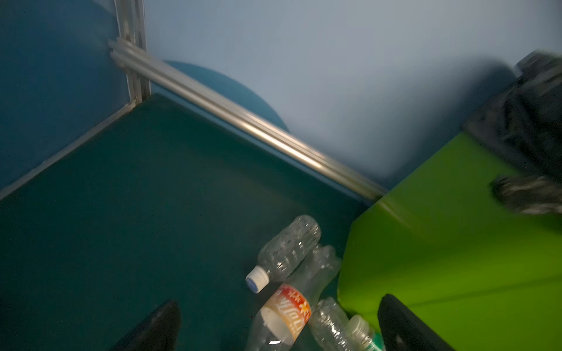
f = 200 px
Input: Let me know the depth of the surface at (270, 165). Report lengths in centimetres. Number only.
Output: 47.7
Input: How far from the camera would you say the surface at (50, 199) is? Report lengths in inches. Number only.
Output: 10.8
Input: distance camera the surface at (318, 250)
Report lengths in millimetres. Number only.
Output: 335
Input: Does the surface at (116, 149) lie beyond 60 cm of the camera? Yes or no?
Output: no
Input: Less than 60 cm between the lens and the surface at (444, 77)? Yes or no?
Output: yes
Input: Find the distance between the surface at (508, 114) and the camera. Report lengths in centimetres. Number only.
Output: 23.3
